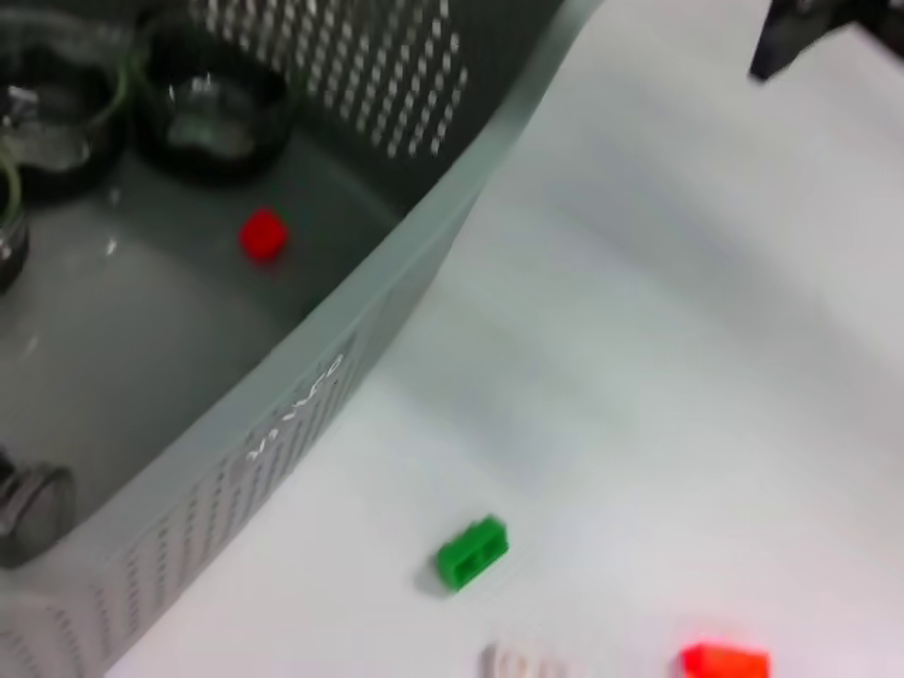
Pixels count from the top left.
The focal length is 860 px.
open gripper how much for the green block near 472,550? Use millimeters. Reply in plain English. -> The real width of the green block near 472,550 is roughly 18 mm.
From end to end, how long is the green block near 472,550? Use millimeters. Reply in plain English. -> Physically, the green block near 472,550 is about 35 mm in length.
Is the tabletop near 678,353 nearer to the camera than the green block near 472,550, or the other way round? Reply in plain English. -> Between the green block near 472,550 and the tabletop near 678,353, the one more in the foreground is the green block.
